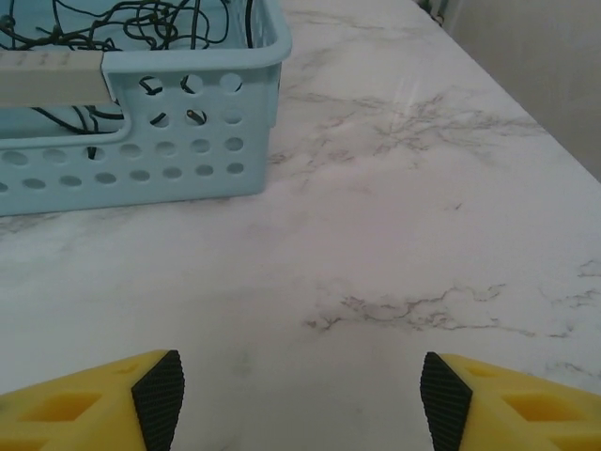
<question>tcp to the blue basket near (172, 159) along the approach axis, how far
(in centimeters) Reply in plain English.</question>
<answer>The forward distance from the fingertips along the approach axis to the blue basket near (172, 159) is 9.1 centimeters.</answer>
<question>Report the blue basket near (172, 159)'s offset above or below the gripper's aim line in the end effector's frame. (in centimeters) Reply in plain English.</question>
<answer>In the gripper frame, the vertical correction needed to align with the blue basket near (172, 159) is 2.9 centimeters up.</answer>
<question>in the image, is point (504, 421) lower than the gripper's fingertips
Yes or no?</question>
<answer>Yes.</answer>
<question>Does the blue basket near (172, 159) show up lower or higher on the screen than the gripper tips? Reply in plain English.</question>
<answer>The blue basket near (172, 159) is higher in the picture.</answer>
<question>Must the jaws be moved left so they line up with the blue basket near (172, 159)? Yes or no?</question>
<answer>Yes.</answer>
